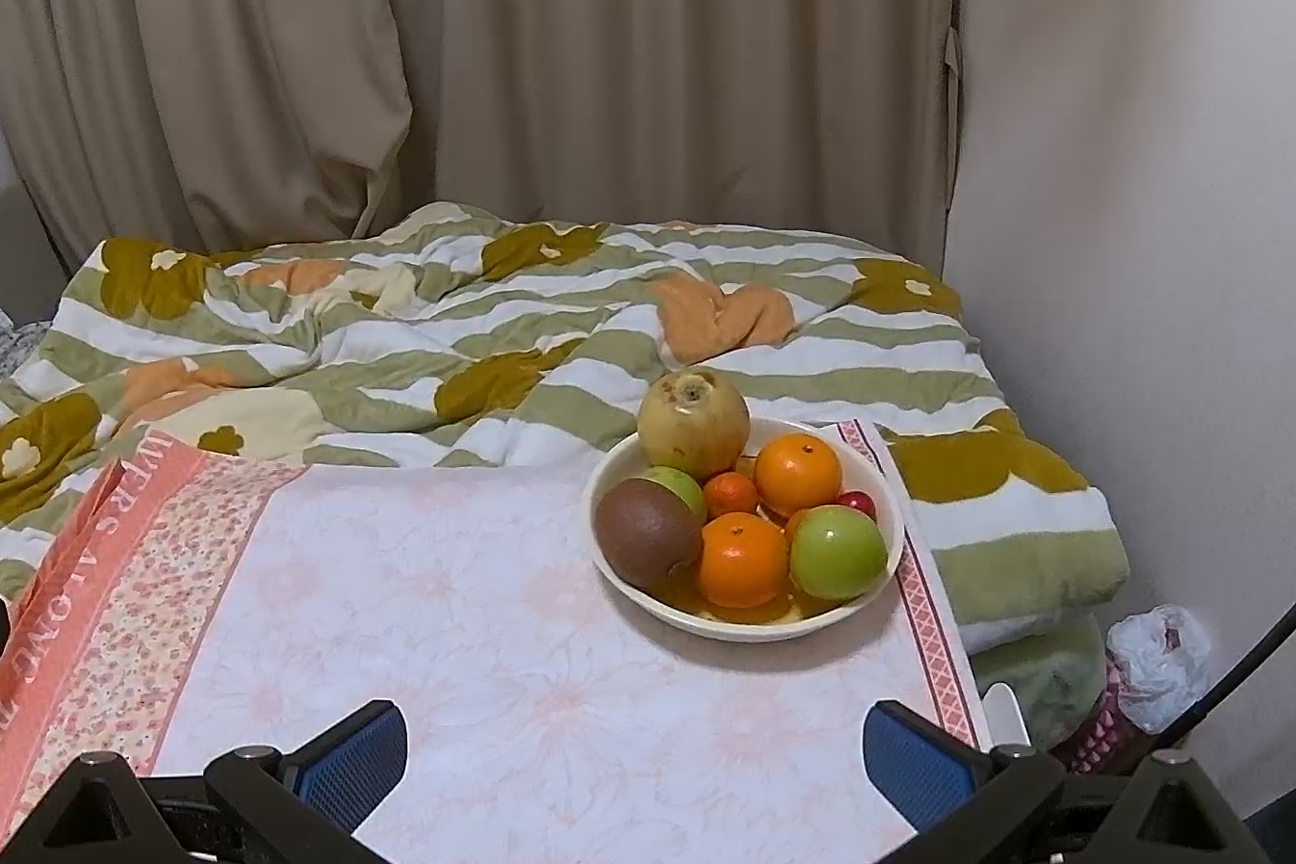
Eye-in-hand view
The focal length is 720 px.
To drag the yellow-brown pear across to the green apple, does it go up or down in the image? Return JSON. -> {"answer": "down"}
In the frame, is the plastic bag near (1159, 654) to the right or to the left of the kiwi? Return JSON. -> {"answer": "right"}
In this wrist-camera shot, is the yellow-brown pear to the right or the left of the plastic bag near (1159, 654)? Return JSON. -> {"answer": "left"}
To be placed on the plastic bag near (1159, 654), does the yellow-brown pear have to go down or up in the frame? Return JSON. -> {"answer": "down"}
